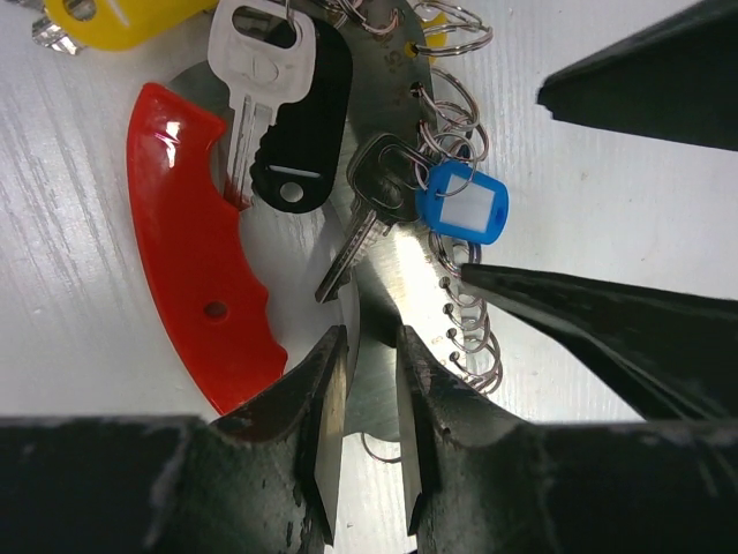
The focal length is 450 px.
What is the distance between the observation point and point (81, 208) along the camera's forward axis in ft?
0.357

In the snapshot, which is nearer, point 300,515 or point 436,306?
point 300,515

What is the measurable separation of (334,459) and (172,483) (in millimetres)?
78

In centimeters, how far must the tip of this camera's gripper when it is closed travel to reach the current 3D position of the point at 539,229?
7.8

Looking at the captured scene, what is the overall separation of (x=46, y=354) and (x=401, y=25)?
0.404 feet

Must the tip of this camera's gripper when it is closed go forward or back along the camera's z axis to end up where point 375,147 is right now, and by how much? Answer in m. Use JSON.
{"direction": "back", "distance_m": 0.029}

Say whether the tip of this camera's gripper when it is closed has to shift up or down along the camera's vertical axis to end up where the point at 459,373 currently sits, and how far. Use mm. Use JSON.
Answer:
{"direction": "down", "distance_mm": 19}

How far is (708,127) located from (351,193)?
0.090 m

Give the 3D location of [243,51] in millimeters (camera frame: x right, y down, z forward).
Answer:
(-30, -51, 101)

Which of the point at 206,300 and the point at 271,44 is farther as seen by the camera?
the point at 206,300

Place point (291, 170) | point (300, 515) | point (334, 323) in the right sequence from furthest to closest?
point (334, 323)
point (291, 170)
point (300, 515)

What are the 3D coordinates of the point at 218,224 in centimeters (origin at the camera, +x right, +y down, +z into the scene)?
(-4.1, -1.3, 11.6)

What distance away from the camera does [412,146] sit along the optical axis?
12.6 centimetres

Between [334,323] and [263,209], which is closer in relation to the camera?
[263,209]

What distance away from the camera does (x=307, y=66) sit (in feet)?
0.335

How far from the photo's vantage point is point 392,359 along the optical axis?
16.0cm

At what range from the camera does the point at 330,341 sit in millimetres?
126

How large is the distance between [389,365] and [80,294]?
3.80 inches

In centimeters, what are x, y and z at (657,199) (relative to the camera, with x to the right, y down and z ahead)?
(12.2, -3.3, 19.4)

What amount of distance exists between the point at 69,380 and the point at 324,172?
0.289 ft

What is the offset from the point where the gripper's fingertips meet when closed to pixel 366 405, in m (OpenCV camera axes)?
(-0.001, 0.027, 0.012)

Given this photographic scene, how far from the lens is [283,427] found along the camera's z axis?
72 millimetres

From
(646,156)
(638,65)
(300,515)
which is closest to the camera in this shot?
(300,515)

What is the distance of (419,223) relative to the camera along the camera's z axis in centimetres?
14.4

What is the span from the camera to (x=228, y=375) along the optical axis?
0.131 m

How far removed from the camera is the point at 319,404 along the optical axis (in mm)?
84

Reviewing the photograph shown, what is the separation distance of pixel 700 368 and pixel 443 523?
4.1cm
